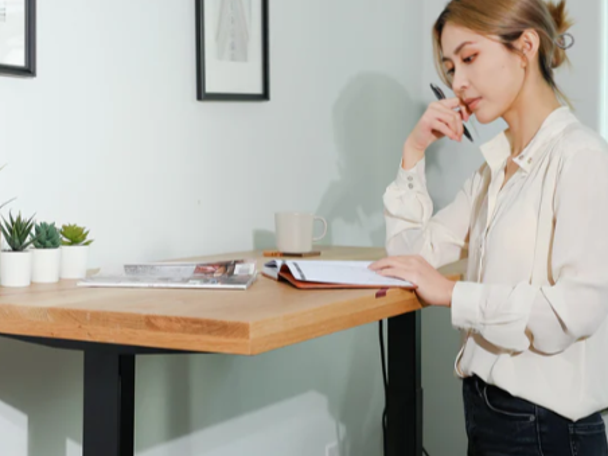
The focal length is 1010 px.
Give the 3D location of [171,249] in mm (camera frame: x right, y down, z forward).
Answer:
(-277, 45, 2100)

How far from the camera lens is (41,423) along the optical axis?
1.77 metres

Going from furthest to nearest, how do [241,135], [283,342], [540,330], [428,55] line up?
[428,55]
[241,135]
[540,330]
[283,342]

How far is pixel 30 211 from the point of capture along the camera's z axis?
67.7 inches

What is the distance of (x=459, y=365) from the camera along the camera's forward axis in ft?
5.44

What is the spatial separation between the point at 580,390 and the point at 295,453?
4.00ft

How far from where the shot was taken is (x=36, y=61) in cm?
172

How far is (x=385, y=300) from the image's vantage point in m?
1.49

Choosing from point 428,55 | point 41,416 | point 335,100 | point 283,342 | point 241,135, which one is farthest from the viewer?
point 428,55

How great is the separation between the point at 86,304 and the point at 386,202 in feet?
2.65

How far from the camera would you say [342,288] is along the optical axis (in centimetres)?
149

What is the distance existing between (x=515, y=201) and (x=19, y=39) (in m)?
0.86

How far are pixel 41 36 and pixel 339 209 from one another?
124cm

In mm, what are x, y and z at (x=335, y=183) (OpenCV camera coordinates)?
(87, -123, 2781)

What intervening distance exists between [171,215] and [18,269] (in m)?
0.66

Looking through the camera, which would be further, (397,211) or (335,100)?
(335,100)

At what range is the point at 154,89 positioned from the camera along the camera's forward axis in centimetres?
203

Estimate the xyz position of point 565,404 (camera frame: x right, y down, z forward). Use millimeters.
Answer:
(383, 258, 1500)

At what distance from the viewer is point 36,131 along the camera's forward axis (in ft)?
5.70

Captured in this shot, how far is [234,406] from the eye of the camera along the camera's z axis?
2.33 meters

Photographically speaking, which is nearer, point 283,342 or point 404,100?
point 283,342

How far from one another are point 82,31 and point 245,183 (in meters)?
0.65

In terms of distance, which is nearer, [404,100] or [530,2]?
[530,2]
